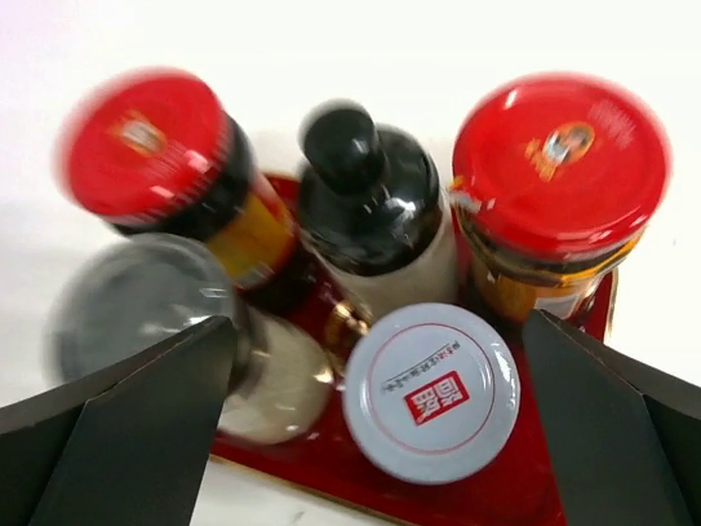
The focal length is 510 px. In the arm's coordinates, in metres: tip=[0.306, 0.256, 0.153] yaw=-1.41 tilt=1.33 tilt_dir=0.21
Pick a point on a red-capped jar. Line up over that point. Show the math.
Red-capped jar: pixel (563, 158)
Where the gripper would land: (404, 364)
Offset right in the picture ≈ 0.060 m
Offset up in the picture ≈ 0.049 m
Picture right, in the arm's axes = (cos(yaw), sin(yaw)) = (cos(-1.41), sin(-1.41)) = (0.160, -0.987)
Picture up, in the arm's axes = (-sin(yaw), cos(yaw)) = (0.987, 0.160)
Move = offset right · picture right + offset up · picture up = 0.060 · (0.160, -0.987) + 0.049 · (0.987, 0.160) = (0.058, -0.051) m
Goal = tip + move = (0.306, 0.256) + (0.058, -0.051) = (0.364, 0.205) m
Length of the move = √(0.058² + (-0.051)²) = 0.077 m
Lined up already (within 0.02 m)? 0.077 ≥ 0.02, so no
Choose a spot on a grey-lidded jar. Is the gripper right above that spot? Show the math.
Grey-lidded jar: pixel (152, 286)
Where the gripper would land: (404, 364)
Offset right in the picture ≈ -0.078 m
Offset up in the picture ≈ 0.019 m
Picture right, in the arm's axes = (cos(yaw), sin(yaw)) = (cos(-1.41), sin(-1.41)) = (0.160, -0.987)
Picture up, in the arm's axes = (-sin(yaw), cos(yaw)) = (0.987, 0.160)
Move = offset right · picture right + offset up · picture up = -0.078 · (0.160, -0.987) + 0.019 · (0.987, 0.160) = (0.006, 0.080) m
Goal = tip + move = (0.306, 0.256) + (0.006, 0.080) = (0.312, 0.336) m
Length of the move = √(0.006² + 0.080²) = 0.080 m
Lined up (within 0.02 m)? 0.080 ≥ 0.02, so no
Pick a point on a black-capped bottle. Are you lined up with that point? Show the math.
Black-capped bottle: pixel (373, 215)
Where the gripper would land: (404, 364)
Offset right in the picture ≈ -0.005 m
Offset up in the picture ≈ 0.047 m
Picture right, in the arm's axes = (cos(yaw), sin(yaw)) = (cos(-1.41), sin(-1.41)) = (0.160, -0.987)
Picture up, in the arm's axes = (-sin(yaw), cos(yaw)) = (0.987, 0.160)
Move = offset right · picture right + offset up · picture up = -0.005 · (0.160, -0.987) + 0.047 · (0.987, 0.160) = (0.046, 0.012) m
Goal = tip + move = (0.306, 0.256) + (0.046, 0.012) = (0.352, 0.268) m
Length of the move = √(0.046² + 0.012²) = 0.048 m
Lined up (within 0.02 m)? 0.048 ≥ 0.02, so no
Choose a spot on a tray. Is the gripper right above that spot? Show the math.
Tray: pixel (502, 512)
Where the gripper would land: (404, 364)
Offset right in the picture ≈ 0.032 m
Offset up in the picture ≈ -0.052 m
Picture right, in the arm's axes = (cos(yaw), sin(yaw)) = (cos(-1.41), sin(-1.41)) = (0.160, -0.987)
Picture up, in the arm's axes = (-sin(yaw), cos(yaw)) = (0.987, 0.160)
Move = offset right · picture right + offset up · picture up = 0.032 · (0.160, -0.987) + (-0.052) · (0.987, 0.160) = (-0.046, -0.040) m
Goal = tip + move = (0.306, 0.256) + (-0.046, -0.040) = (0.260, 0.216) m
Length of the move = √((-0.046)² + (-0.040)²) = 0.061 m
Lined up (within 0.02 m)? 0.061 ≥ 0.02, so no
